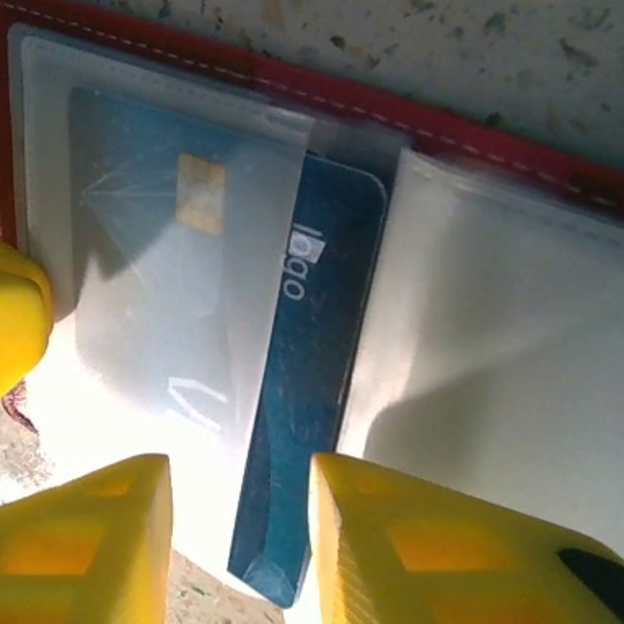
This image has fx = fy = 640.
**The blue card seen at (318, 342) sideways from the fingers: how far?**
Right by 1.1 cm

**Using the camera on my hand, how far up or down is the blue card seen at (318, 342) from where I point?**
Up by 2.0 cm

